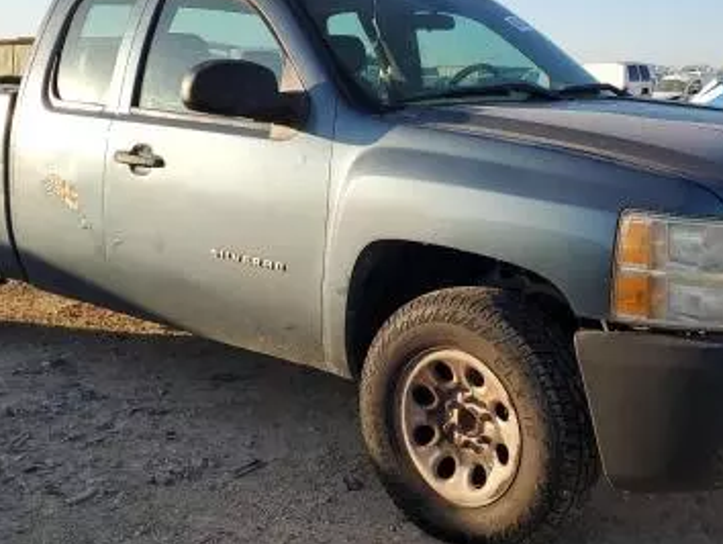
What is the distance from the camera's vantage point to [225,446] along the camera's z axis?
171 inches

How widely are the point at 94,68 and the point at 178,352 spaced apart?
1600mm

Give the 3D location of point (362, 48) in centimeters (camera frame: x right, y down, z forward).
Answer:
(0, -84, 402)

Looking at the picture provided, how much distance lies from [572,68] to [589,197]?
1.80m

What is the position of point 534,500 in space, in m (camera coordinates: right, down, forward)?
(0.51, 0.67, 3.18)

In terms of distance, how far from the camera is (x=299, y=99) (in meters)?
3.76

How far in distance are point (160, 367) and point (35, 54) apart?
1603 millimetres

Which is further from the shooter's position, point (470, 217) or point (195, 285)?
point (195, 285)

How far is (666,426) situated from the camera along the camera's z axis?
2920 millimetres

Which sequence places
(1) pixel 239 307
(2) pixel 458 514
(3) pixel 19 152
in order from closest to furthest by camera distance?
(2) pixel 458 514
(1) pixel 239 307
(3) pixel 19 152

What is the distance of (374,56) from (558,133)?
3.16 feet

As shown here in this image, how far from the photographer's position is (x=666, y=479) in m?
3.00

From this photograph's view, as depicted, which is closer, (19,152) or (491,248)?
(491,248)

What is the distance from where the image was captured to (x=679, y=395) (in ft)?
9.46

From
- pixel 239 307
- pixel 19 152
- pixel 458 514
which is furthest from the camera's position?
pixel 19 152

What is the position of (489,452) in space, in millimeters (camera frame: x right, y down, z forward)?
(398, 562, 3350)

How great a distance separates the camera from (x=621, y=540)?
11.7ft

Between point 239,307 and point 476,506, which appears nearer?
point 476,506

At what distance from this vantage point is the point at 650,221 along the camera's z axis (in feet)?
9.53

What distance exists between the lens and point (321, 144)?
370cm

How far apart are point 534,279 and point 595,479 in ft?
2.10

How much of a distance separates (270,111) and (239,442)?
1.42 meters

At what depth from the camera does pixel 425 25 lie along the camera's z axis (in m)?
4.33
